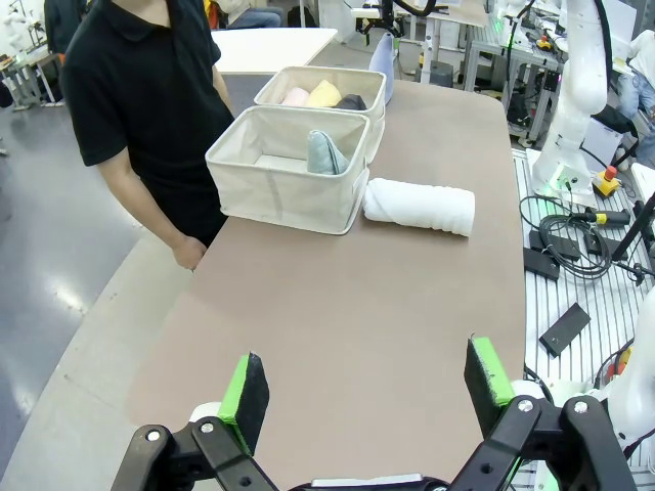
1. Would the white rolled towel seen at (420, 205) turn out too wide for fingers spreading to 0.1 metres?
no
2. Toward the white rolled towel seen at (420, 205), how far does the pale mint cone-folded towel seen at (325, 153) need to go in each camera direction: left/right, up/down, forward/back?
right: 0.172 metres, then down: 0.077 metres, then forward: 0.060 metres
